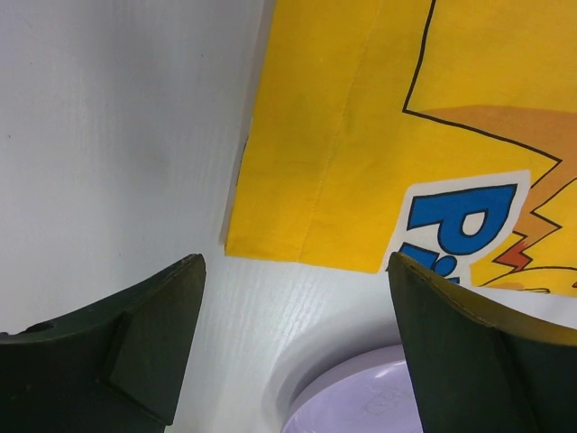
Check whether the purple plate at (363, 396) lies right of the TCP. Return a boolean. -> True
What direction, left or right, puts the gripper in line with the cloth at (413, 131)? -> Right.
